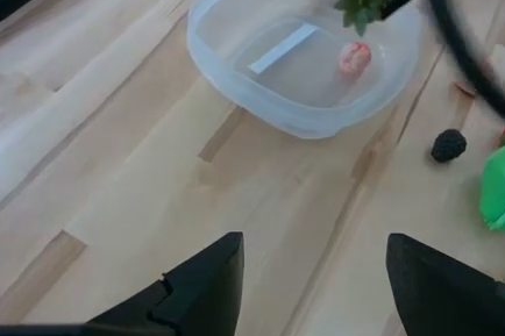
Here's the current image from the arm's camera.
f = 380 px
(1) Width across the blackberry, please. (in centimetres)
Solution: About 2.8 cm
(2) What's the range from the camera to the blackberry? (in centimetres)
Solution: About 29.0 cm
